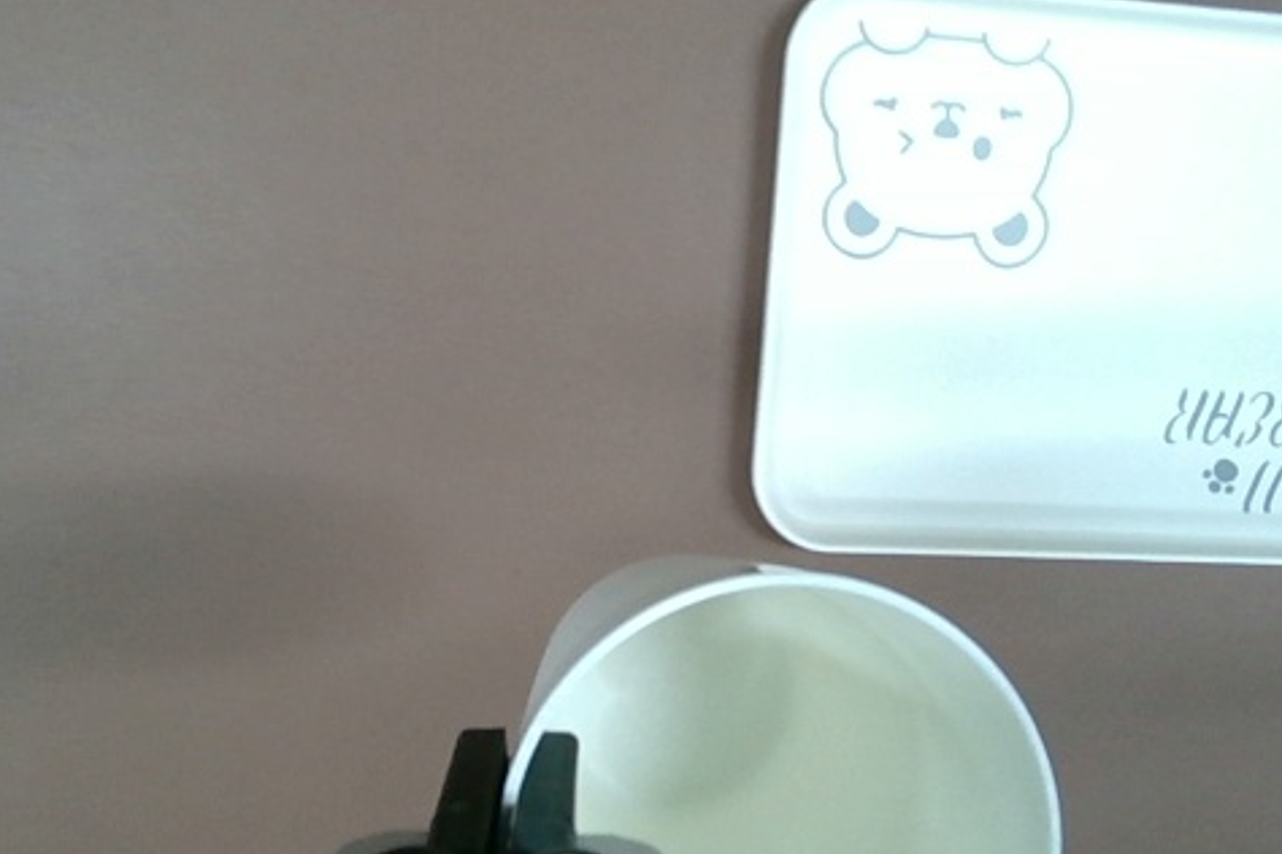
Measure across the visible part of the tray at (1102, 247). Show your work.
True span: about 22.3 cm
Opposite edges: (1093, 555), (1109, 1)
Span in pixels = sqrt((1109 - 1093)^2 + (555 - 1)^2) = 554 px
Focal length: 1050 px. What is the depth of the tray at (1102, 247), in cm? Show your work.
Depth = focal length * true span / span in pixels = 1050 * 22.3 / 554 = 42.3 cm
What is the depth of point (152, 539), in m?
0.403
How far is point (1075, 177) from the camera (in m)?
0.417
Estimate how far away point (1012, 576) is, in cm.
44.0
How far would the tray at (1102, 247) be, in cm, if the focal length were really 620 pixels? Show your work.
Depth = focal length * true span / span in pixels = 620 * 22.3 / 554 = 25.0 cm
